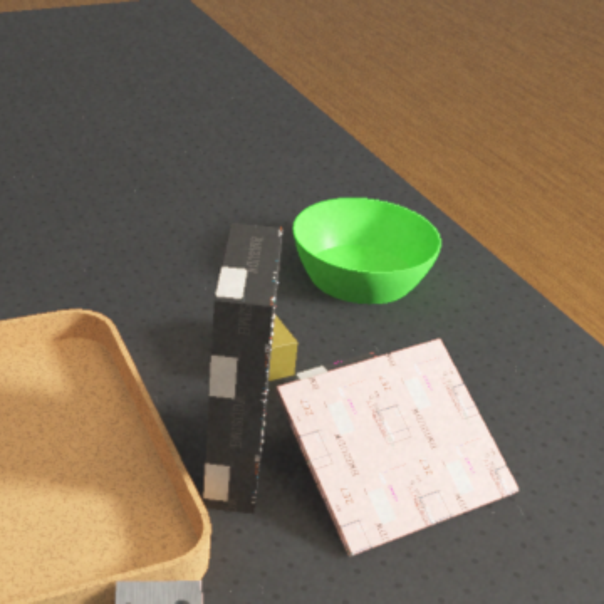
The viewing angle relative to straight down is 56 degrees.
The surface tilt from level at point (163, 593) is 0 degrees.
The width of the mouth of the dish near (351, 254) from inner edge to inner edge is 15 centimetres.
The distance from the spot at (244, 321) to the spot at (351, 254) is 44 centimetres.
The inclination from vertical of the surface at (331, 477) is 60 degrees.
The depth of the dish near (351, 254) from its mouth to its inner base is 5 centimetres.
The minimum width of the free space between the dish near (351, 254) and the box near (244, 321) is 19 centimetres.
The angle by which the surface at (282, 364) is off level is 90 degrees.
